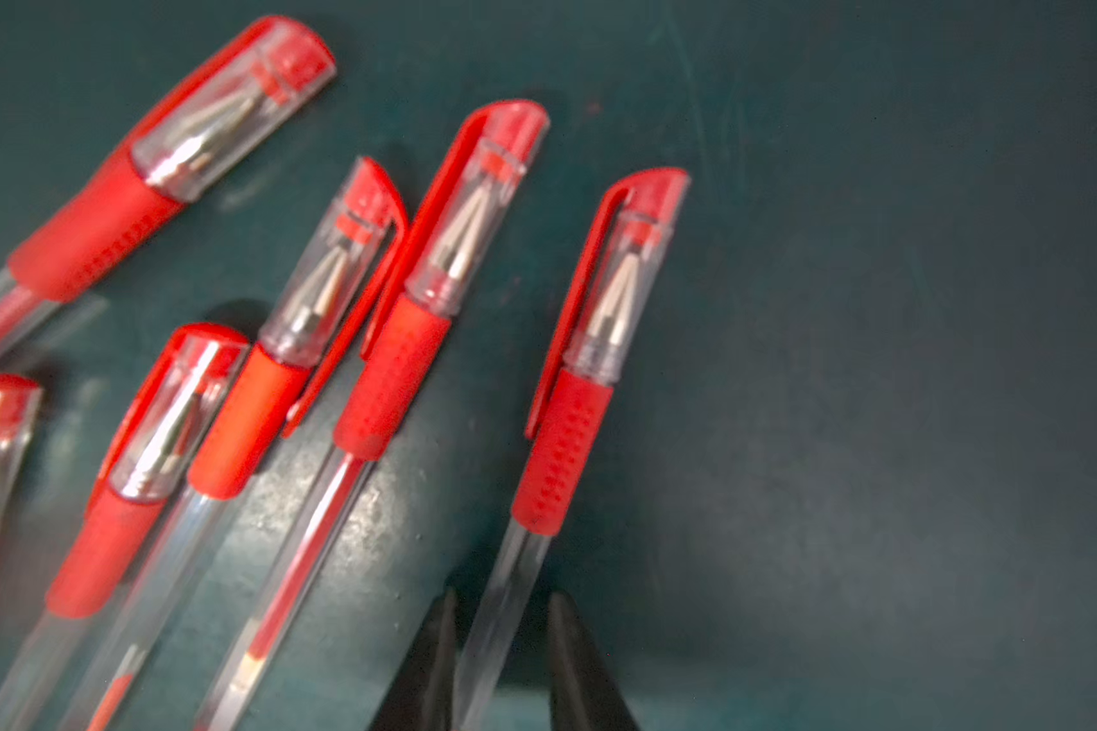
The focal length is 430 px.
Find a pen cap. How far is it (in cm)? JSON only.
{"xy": [282, 68], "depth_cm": 7.2}
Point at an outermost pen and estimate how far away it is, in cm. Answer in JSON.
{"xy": [221, 110], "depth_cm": 7.2}
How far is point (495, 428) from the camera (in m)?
0.091
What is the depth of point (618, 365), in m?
0.084
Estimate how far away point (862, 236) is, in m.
0.084
